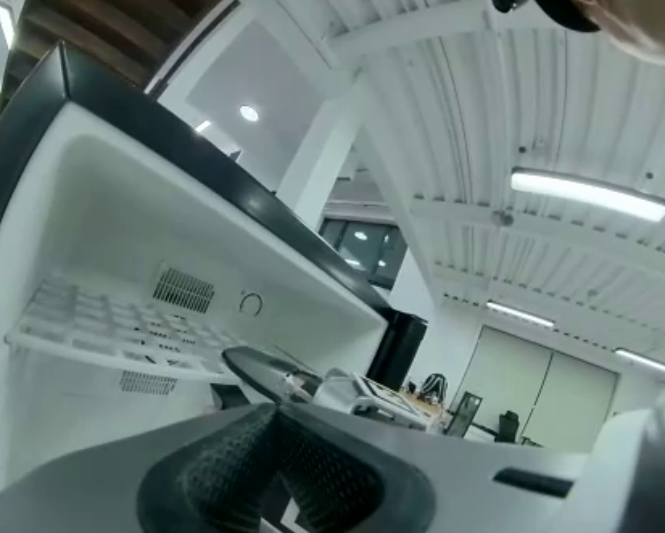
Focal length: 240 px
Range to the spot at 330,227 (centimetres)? 673.1 cm
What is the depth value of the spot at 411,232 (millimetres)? 3164 mm
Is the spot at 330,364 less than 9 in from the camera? no
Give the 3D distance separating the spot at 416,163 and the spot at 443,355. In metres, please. 4.563 m
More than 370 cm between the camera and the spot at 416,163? no
